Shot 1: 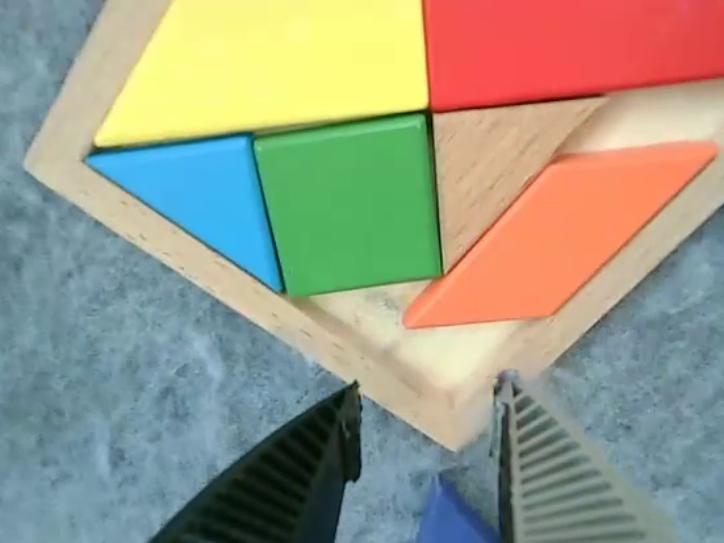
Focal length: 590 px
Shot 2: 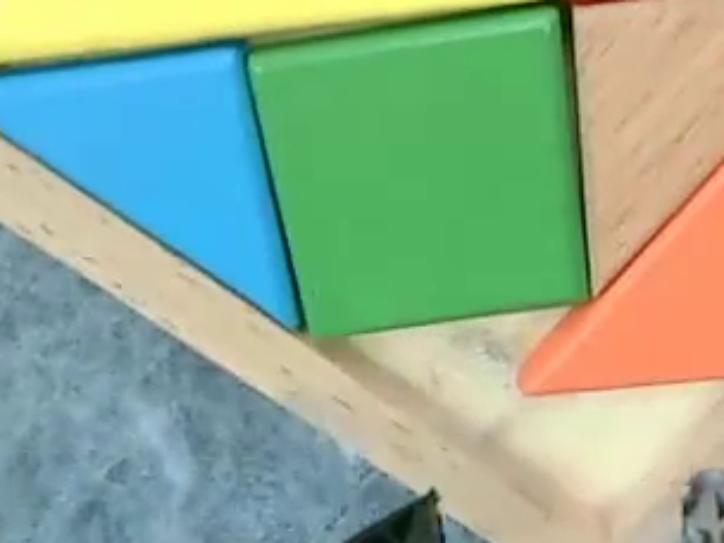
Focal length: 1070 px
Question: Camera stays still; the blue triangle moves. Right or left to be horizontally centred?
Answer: Right

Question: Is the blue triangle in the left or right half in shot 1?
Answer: Left

